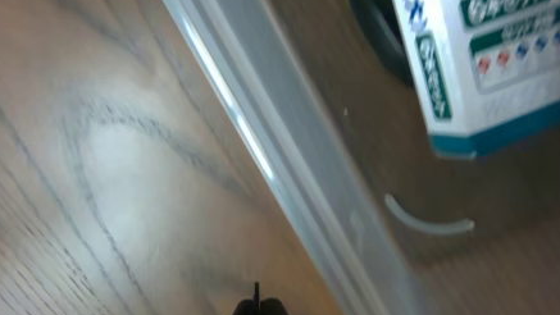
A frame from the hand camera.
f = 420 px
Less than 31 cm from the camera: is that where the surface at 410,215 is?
Yes.
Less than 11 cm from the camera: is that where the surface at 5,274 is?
No.
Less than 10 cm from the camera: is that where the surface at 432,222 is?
No.
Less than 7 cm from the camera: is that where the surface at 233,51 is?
No.
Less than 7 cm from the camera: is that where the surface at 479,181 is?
No.
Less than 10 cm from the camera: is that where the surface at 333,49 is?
No.
